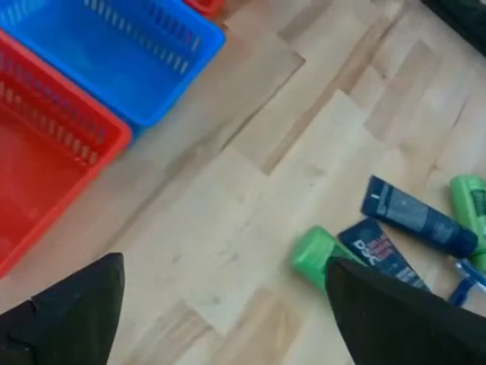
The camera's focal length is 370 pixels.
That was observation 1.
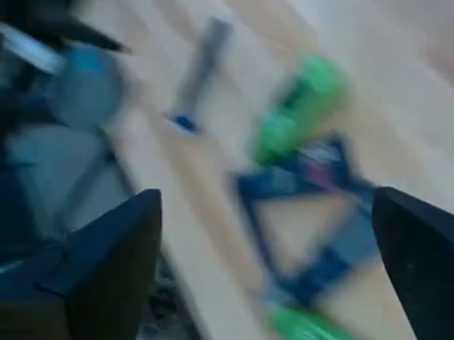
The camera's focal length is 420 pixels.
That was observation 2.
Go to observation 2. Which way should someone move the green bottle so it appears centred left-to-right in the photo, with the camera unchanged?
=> Left
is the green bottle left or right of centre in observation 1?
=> Right
